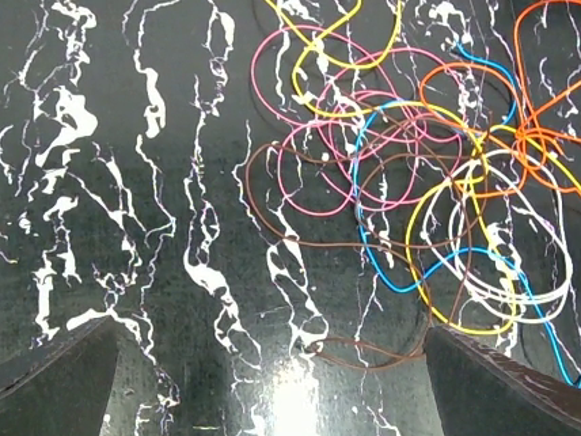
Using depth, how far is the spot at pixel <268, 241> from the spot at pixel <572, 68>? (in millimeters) roughly 306 mm
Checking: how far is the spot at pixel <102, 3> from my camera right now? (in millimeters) roughly 389 mm
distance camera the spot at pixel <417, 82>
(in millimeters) roughly 423 mm
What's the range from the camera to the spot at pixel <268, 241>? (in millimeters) roughly 359 mm
